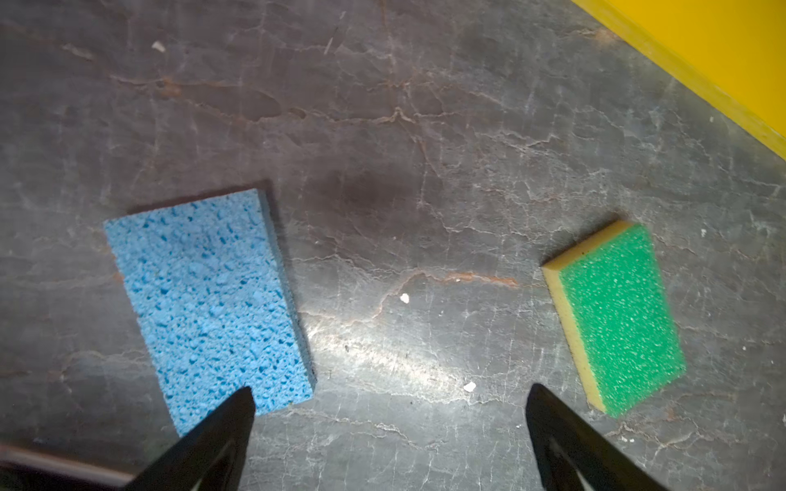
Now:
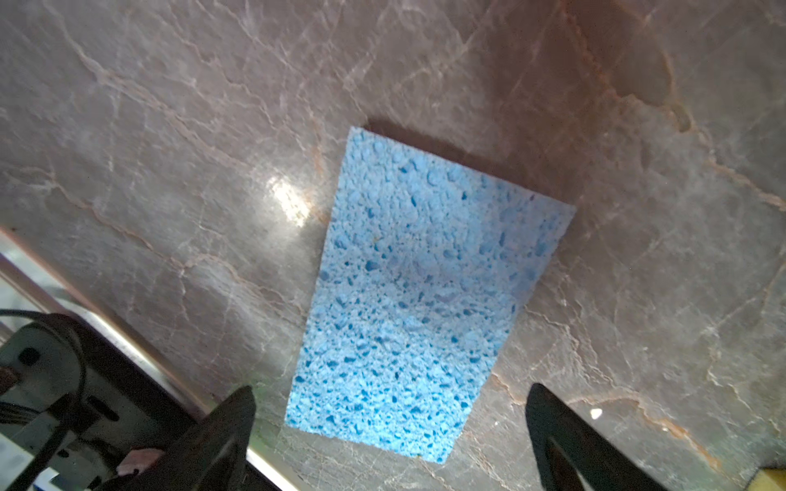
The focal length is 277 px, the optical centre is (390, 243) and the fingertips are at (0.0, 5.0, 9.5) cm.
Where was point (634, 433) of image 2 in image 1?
[441, 295]
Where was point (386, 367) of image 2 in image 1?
[221, 350]
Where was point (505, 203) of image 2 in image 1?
[215, 209]
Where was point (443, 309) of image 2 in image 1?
[227, 289]
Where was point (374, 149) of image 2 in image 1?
[122, 225]
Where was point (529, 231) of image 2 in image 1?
[240, 215]
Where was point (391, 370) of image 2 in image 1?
[225, 350]
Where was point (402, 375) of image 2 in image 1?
[235, 349]
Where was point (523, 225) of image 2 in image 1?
[234, 214]
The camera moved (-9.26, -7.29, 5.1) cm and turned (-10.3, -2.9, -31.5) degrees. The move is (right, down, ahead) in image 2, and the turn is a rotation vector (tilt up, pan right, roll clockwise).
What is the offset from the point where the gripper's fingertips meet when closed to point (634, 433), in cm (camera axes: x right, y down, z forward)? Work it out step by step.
Same point in image 1: (441, 295)
Lens distortion: small
Corrected for the turn = (441, 295) rotated by (10.3, 2.9, 31.5) degrees = (432, 269)
Shift in x = 432 - 634 = -202 px
Pixels from centre = 432 - 390 = 42 px
Depth = (focal length * move right - pixels from centre * move ahead) / shift = (277 * (-9.26) - 42 * 5.1) / (-202) = (-2565.02 - 214.2) / (-202) = -2779.22 / (-202) = 13.8 cm
Right of the camera ≈ 12.2 cm
Down from the camera ≈ 8.9 cm
From the fingertips = (right, down, depth) - fingertips = (12.2, 8.9, 13.8) - (0.0, 5.0, 9.5) = (12.2, 3.9, 4.3) cm
Would the fingertips close on that exact spot? no
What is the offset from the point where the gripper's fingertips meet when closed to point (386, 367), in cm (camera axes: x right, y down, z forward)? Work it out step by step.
Same point in image 1: (221, 350)
Lens distortion: small
Corrected for the turn = (221, 350) rotated by (10.3, 2.9, 31.5) degrees = (226, 203)
Shift in y = 203 - 367 = -164 px
Pixels from centre = 203 - 243 = -40 px
Depth = (focal length * move down - pixels from centre * move ahead) / shift = (277 * (-7.29) - (-40) * 5.1) / (-164) = (-2019.33 - (-204)) / (-164) = -1815.33 / (-164) = 11.1 cm
Right of the camera ≈ -0.1 cm
Down from the camera ≈ 4.7 cm
From the fingertips = (right, down, depth) - fingertips = (-0.1, 4.7, 11.1) - (0.0, 5.0, 9.5) = (-0.1, -0.3, 1.6) cm
Would the fingertips close on that exact spot? no
